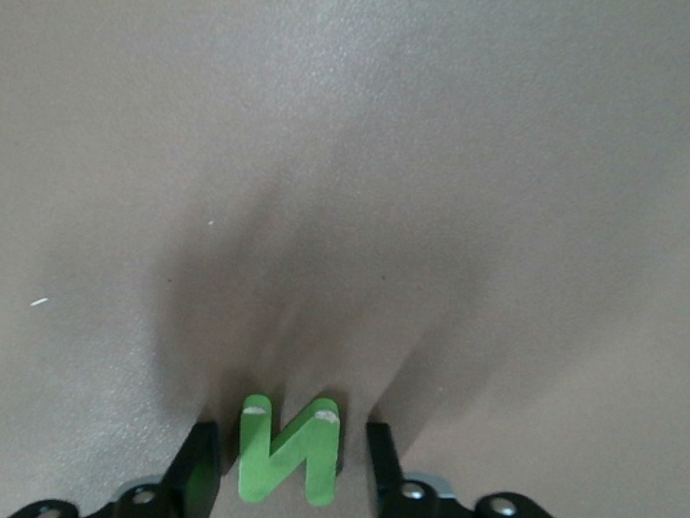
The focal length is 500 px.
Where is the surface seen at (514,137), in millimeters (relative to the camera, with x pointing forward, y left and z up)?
(142, -47, 34)

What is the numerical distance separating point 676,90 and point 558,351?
0.081 meters

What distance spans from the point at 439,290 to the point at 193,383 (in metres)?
0.079

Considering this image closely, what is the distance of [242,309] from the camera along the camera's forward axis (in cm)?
14.6

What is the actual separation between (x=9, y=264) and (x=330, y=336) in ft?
0.312

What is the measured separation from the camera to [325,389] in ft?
0.499

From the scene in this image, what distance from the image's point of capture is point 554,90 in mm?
140

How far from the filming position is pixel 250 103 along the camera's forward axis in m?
0.135

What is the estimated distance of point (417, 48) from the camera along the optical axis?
0.136m

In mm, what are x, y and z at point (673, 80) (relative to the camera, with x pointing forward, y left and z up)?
(142, -92, 50)

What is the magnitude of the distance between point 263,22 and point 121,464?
0.452 feet

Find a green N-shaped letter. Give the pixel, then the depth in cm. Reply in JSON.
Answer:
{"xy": [285, 450], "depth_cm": 14.9}

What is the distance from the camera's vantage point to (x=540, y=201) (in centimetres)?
14.6

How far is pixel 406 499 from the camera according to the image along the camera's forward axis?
0.365ft

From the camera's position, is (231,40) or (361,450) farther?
(361,450)

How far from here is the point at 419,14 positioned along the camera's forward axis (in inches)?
5.29
